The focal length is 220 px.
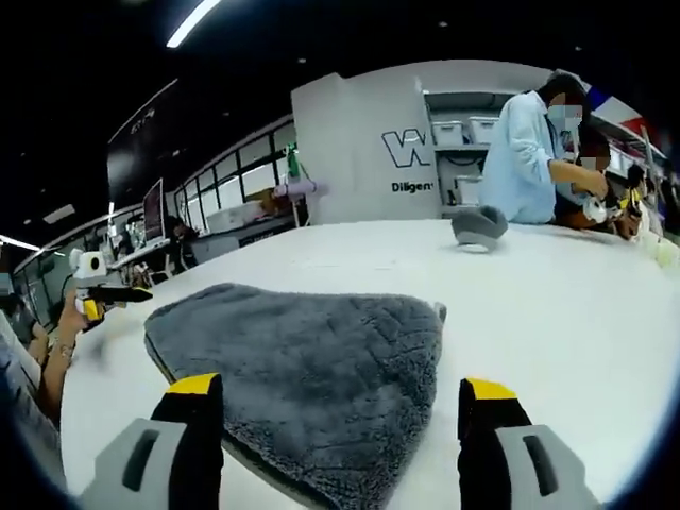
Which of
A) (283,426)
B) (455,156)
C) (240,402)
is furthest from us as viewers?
(455,156)

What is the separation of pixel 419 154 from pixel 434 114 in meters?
0.530

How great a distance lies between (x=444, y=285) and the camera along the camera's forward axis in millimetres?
299

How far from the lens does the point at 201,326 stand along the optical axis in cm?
21.2

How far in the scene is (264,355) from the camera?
0.538ft

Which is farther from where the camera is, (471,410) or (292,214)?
(292,214)

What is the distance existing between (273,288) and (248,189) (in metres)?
4.240

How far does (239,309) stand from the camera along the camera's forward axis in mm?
238

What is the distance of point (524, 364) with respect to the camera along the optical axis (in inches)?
5.13

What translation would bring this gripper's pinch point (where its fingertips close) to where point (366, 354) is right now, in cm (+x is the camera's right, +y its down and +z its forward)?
(0.6, 0.0, 1.9)

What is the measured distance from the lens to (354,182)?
2.521m

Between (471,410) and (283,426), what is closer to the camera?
(471,410)

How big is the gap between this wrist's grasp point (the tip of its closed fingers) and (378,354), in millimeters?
20

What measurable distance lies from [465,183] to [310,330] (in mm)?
2110

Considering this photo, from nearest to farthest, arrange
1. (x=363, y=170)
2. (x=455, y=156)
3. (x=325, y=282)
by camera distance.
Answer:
1. (x=325, y=282)
2. (x=455, y=156)
3. (x=363, y=170)

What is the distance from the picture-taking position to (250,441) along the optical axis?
86 millimetres

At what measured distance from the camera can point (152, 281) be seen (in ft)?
6.191

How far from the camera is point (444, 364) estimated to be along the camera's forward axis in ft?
0.533

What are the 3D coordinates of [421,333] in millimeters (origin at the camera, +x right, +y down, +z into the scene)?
(56, 42, 147)

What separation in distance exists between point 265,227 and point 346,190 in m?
1.058

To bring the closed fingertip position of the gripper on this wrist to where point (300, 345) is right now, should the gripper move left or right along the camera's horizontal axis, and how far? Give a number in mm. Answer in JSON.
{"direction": "left", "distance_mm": 44}

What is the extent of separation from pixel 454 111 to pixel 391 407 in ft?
8.800

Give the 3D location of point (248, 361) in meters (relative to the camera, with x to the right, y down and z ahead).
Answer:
(-0.074, 0.070, 0.158)

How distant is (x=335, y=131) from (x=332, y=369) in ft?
9.340

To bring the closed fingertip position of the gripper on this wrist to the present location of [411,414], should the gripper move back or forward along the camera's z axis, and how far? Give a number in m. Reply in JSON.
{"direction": "back", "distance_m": 0.031}

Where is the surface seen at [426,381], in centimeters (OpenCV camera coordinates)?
(5.0, 6.4, 11.4)

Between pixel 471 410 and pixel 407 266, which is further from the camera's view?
pixel 407 266
